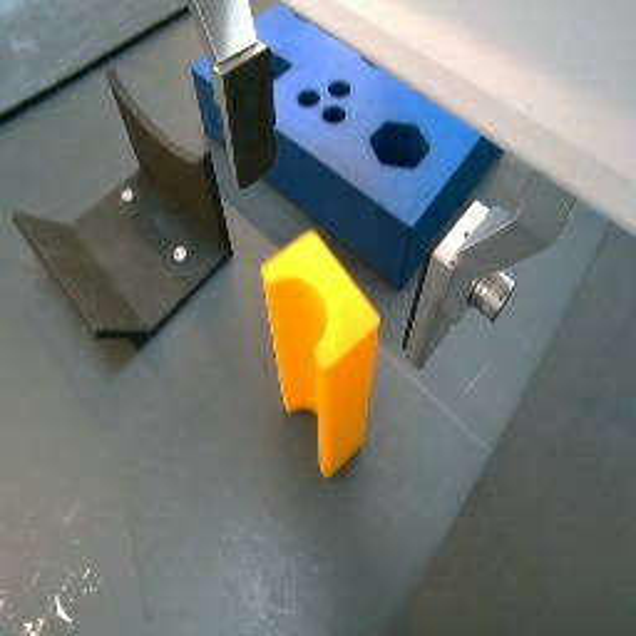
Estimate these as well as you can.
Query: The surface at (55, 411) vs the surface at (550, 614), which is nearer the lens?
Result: surface at (550, 614)
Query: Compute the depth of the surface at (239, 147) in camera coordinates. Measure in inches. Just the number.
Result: 5.5
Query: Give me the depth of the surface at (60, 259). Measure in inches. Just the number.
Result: 10.6
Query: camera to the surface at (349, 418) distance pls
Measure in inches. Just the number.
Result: 7.5
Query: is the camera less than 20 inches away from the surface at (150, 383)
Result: yes
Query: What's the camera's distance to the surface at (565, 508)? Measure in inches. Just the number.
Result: 6.8
